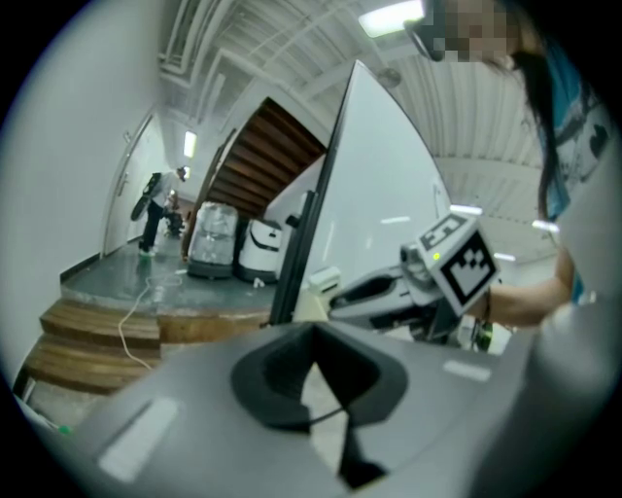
Prompt: I need to know: is point x=311, y=126 over 90cm from the camera? Return JSON.
Response: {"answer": true}

Prompt: Give the depth of point x=397, y=145 relative to the camera. Give it in centimetres. Return JSON.
Response: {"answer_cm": 39.0}

Prompt: Point x=234, y=317: less than 70cm from camera? Return JSON.
Response: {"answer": false}

